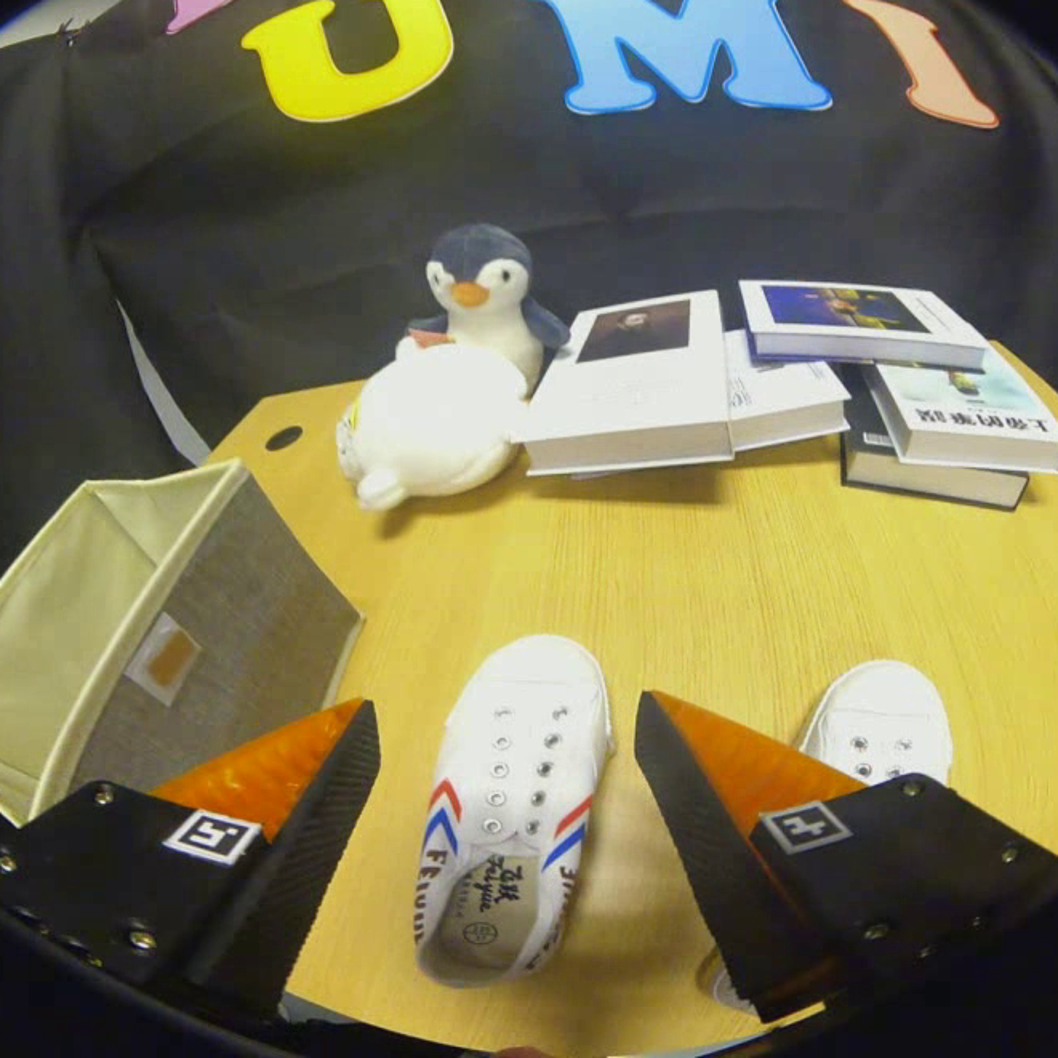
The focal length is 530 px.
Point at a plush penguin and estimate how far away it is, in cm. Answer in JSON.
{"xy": [479, 271], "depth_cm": 44.3}
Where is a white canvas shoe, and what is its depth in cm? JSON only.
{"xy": [529, 724], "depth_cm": 22.6}
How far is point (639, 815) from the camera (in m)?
0.217
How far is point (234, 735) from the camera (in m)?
0.232
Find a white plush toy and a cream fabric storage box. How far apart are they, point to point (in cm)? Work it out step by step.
White plush toy: at (429, 423), depth ~ 41.6 cm
Cream fabric storage box: at (159, 639), depth ~ 19.4 cm
Gap across the image ~ 17.3 cm
Depth gap = 41.6 - 19.4 = 22.2 cm
Straight-line distance = sqrt(gap across the image**2 + depth gap**2) = sqrt(17.3**2 + 22.2**2) = 28.1 cm
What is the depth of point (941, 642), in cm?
22.8
